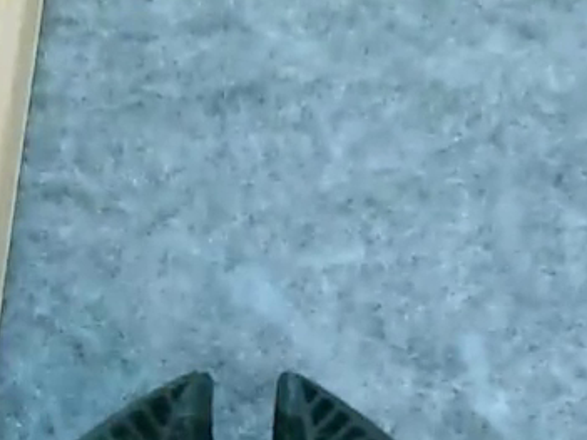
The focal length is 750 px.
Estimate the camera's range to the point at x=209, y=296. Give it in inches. Looks like 6.1 in.
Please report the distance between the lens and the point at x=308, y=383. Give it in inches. The point at x=308, y=383 sits about 4.9 in away.
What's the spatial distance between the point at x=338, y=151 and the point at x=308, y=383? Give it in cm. Straight line: 5.8 cm.
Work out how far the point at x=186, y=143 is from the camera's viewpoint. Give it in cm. 16.7 cm, roughly.
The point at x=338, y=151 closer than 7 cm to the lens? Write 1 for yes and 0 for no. 0
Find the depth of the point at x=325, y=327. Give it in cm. About 15.2 cm from the camera.
